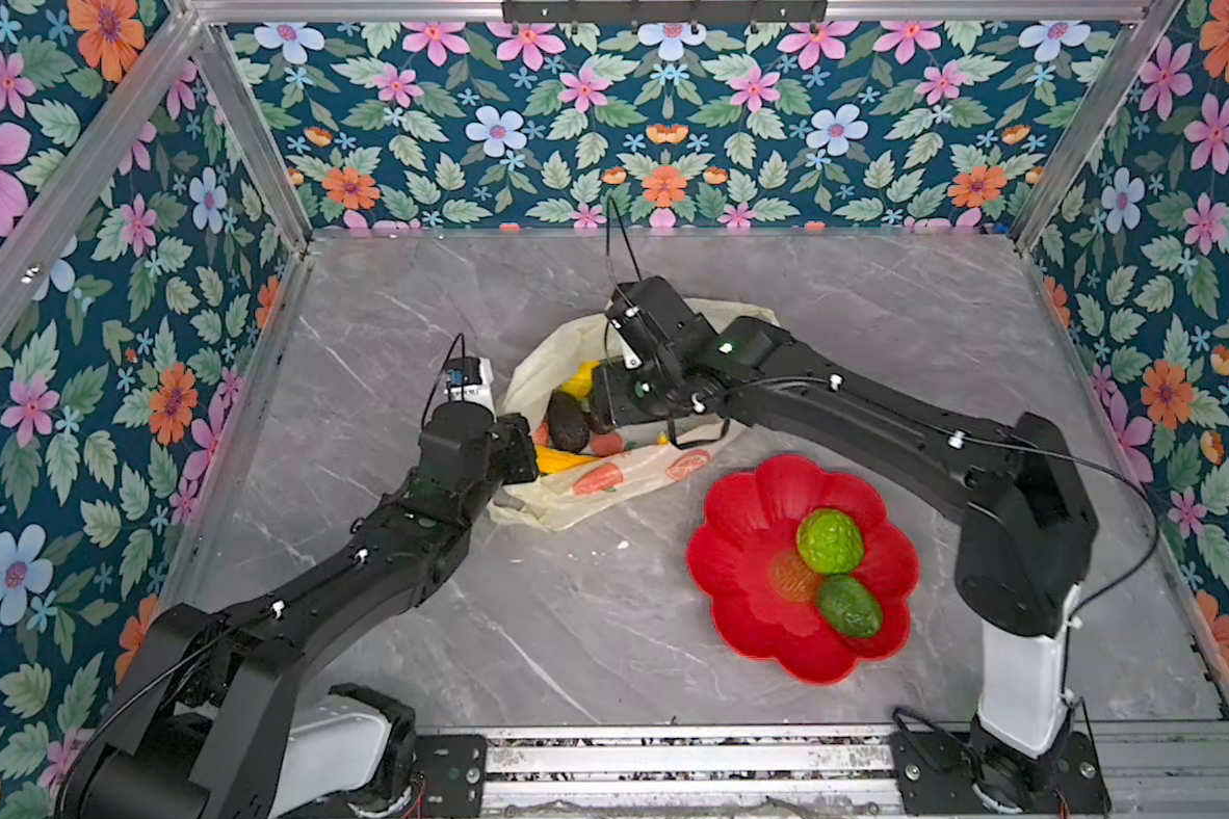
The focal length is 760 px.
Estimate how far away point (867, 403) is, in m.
0.555
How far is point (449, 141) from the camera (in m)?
1.132
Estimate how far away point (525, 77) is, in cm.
105.2
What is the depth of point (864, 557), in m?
0.873
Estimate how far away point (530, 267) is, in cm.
119.1
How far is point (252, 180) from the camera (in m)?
1.142
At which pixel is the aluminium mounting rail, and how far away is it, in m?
(541, 811), 0.738 m
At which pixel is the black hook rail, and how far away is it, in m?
(636, 10), 0.939 m
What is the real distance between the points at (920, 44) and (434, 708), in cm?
100.0
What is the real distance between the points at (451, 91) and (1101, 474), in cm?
99.7
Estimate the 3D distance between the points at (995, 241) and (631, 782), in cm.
95.5
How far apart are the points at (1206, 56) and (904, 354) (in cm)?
50.1
